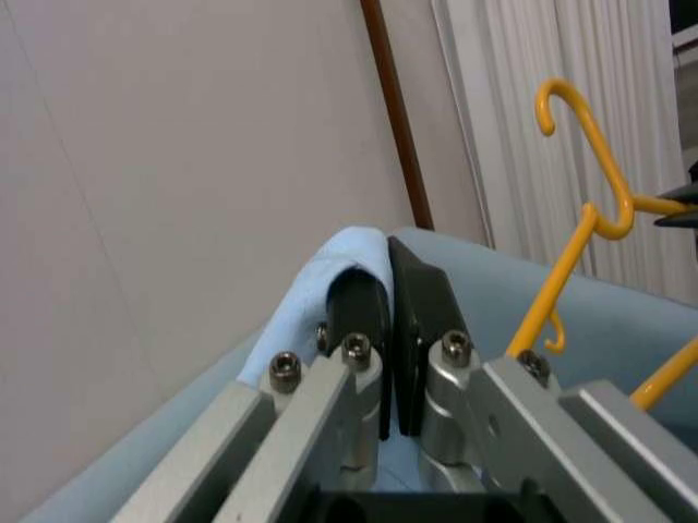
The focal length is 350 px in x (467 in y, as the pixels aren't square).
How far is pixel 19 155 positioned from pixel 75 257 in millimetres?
116

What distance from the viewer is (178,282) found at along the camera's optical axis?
582 millimetres

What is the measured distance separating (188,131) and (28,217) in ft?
0.787

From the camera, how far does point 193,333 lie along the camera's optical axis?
23.33 inches

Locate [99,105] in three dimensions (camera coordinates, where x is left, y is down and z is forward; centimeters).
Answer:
(36.5, -17.9, 52.1)

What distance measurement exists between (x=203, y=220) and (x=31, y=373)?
27.8 cm

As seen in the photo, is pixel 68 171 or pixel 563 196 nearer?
pixel 68 171

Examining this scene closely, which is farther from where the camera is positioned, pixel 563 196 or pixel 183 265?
pixel 563 196

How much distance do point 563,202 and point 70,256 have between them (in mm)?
1258

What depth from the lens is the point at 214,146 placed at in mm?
635

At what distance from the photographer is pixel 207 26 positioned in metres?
0.637

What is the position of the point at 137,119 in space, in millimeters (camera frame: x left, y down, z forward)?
(328, -173, 555)

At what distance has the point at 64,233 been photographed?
48.7cm

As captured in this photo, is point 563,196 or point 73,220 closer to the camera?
point 73,220

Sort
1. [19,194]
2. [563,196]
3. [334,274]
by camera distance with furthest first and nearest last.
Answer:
[563,196]
[19,194]
[334,274]

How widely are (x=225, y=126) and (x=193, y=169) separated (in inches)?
3.48

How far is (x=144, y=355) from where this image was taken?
0.542m

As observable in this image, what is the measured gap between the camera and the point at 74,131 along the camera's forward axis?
0.499 meters

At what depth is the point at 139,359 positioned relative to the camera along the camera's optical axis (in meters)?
0.536

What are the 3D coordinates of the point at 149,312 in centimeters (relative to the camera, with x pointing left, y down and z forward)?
(30.6, 5.5, 55.1)

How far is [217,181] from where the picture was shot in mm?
635

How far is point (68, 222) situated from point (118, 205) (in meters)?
0.065

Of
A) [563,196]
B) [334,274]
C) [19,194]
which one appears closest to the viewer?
[334,274]
